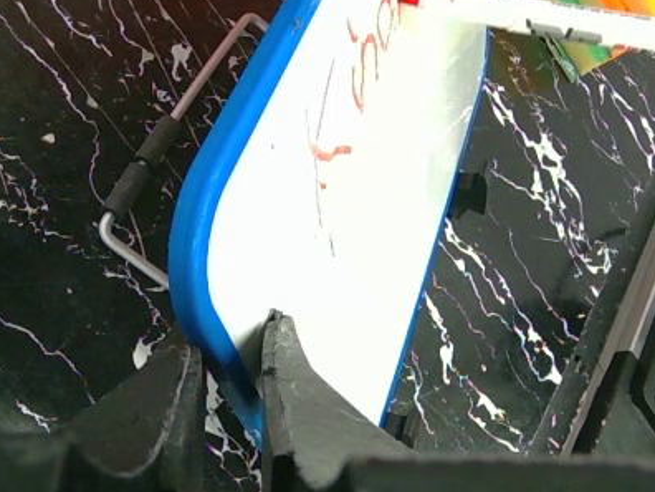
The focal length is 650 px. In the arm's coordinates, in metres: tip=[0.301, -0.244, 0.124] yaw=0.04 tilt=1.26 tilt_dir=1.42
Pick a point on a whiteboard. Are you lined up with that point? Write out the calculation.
Whiteboard: pixel (318, 191)
Spot straight below the gripper: (229, 331)
Error right in the picture: about 0.017 m
Error up in the picture: about 0.033 m
Picture right, in the arm's axes = (cos(yaw), sin(yaw)) = (cos(0.04), sin(0.04)) = (0.999, 0.040)
Picture up, in the arm's axes = (-sin(yaw), cos(yaw)) = (-0.040, 0.999)
Move = error right * picture right + error up * picture up = 0.017 * (0.999, 0.040) + 0.033 * (-0.040, 0.999) = (0.016, 0.034) m
New position = tip + move = (0.301, -0.244) + (0.016, 0.034) = (0.317, -0.210) m
Length of the move = sqrt(0.016^2 + 0.034^2) = 0.038 m
Lined up (within 0.02 m)? 0.038 >= 0.02, so no
